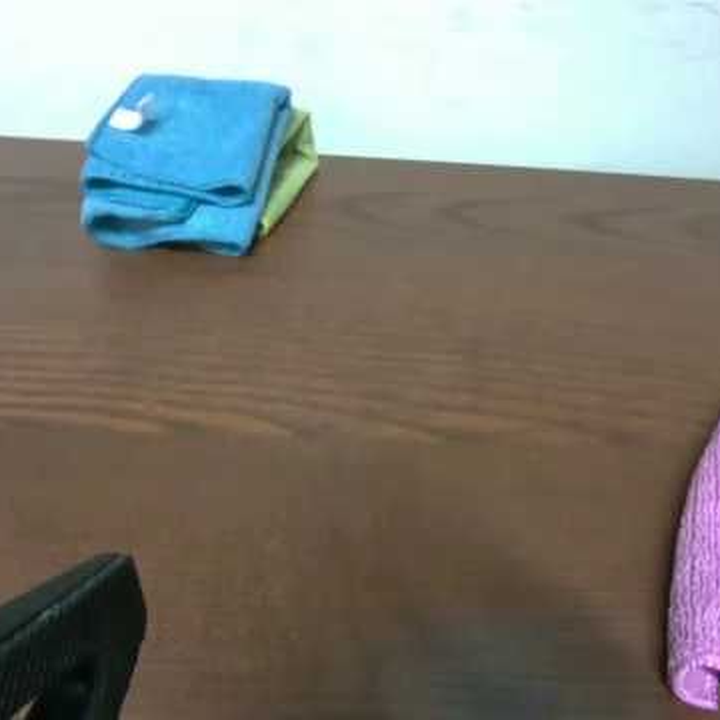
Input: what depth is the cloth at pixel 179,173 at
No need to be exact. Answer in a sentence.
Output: In camera coordinates, the cloth at pixel 179,173 has a depth of 43 cm.
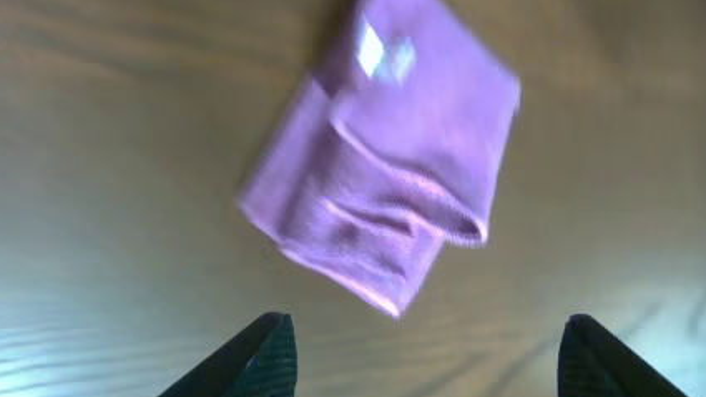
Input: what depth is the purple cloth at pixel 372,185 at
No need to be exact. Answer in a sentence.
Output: In camera coordinates, the purple cloth at pixel 372,185 has a depth of 28 cm.
